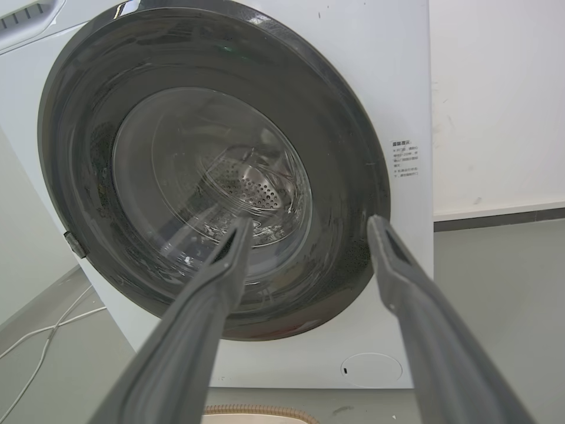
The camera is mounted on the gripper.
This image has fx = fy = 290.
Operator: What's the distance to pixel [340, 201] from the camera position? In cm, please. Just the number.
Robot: 35.9
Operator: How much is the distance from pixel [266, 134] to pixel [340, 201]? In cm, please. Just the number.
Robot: 13.3
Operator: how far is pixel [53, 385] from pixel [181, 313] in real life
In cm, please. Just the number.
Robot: 108.7
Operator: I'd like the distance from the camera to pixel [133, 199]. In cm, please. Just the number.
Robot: 47.5
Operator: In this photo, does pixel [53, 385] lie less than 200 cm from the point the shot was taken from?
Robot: Yes
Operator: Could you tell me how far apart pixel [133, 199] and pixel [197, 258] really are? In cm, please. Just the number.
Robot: 13.8
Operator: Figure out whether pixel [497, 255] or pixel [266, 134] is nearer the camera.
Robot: pixel [266, 134]
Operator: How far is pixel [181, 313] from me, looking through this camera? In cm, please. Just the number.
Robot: 7.8
